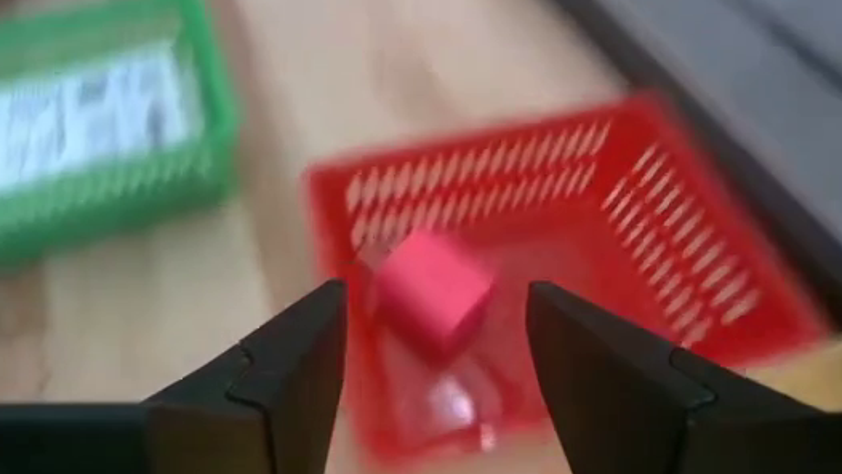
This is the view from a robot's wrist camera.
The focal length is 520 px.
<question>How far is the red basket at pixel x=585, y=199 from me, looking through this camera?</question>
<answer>250 millimetres</answer>
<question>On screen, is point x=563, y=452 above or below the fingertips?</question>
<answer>below</answer>
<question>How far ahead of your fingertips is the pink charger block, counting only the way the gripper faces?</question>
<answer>82 millimetres</answer>
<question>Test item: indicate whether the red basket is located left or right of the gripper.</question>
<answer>right</answer>
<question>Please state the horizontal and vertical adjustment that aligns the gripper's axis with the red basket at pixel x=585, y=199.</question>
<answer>83 millimetres to the right, 27 millimetres down</answer>
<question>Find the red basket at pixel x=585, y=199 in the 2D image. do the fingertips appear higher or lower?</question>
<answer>lower</answer>
